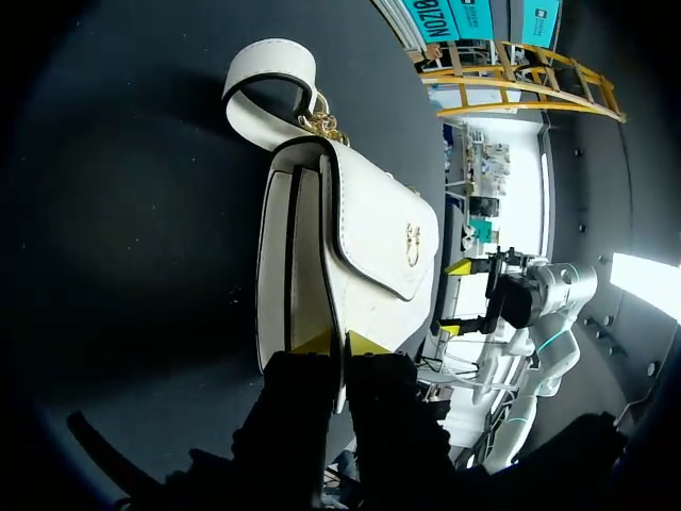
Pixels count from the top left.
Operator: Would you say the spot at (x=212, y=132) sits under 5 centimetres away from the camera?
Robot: no
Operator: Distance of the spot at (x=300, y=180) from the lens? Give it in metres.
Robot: I'd say 0.11 metres.
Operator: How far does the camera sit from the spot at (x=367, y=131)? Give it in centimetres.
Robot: It's about 20 centimetres away.
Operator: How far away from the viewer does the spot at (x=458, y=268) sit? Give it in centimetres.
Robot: Its depth is about 30 centimetres.
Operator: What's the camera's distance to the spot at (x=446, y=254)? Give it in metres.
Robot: 1.06 metres or so.
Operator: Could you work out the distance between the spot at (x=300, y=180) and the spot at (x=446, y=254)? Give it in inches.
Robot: Best guess: 44 inches.
